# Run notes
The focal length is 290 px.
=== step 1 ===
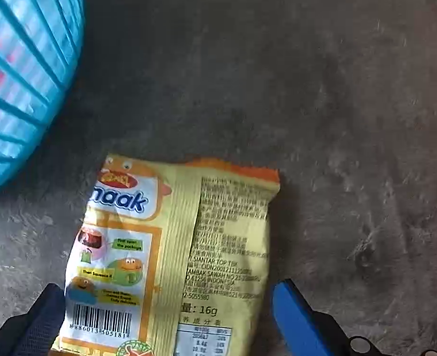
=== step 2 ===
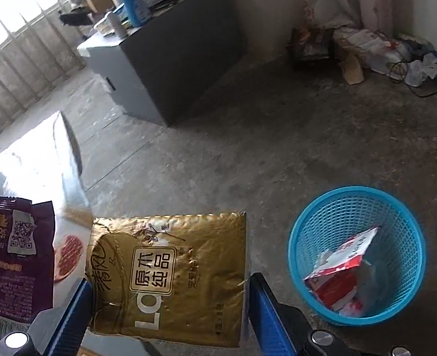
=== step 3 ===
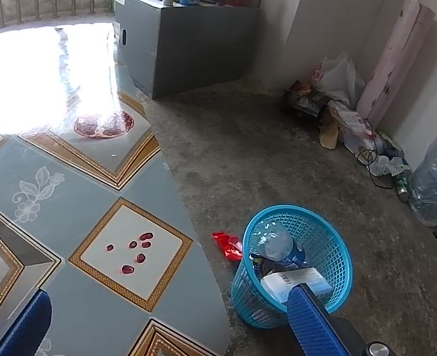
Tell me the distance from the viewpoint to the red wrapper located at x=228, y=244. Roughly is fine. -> 786 mm
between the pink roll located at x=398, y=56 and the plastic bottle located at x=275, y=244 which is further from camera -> the pink roll
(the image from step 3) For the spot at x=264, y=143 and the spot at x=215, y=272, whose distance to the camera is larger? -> the spot at x=264, y=143
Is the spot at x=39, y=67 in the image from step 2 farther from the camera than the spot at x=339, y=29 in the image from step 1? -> yes
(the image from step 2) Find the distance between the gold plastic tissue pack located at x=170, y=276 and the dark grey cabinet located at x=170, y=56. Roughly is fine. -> 1088 mm
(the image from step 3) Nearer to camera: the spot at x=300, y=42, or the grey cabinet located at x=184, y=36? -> the grey cabinet located at x=184, y=36
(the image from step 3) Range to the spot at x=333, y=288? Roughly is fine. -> 569 mm
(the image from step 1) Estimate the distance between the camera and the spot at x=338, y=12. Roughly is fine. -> 154 mm
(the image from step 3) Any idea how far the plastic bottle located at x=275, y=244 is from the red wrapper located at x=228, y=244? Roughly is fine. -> 278 mm
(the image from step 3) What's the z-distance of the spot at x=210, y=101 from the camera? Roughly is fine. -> 1277 mm
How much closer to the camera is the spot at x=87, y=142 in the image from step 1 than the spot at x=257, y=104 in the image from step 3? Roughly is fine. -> 1235 mm
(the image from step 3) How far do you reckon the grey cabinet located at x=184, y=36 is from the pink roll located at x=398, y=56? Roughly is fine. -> 1007 mm
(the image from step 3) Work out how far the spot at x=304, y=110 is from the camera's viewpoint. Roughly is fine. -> 1260 mm
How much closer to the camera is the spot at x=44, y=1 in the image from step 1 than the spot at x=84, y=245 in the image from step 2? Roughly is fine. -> 202 mm
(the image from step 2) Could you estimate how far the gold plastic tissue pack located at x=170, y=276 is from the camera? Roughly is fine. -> 101 mm
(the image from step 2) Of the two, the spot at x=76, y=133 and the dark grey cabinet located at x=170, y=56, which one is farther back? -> the spot at x=76, y=133
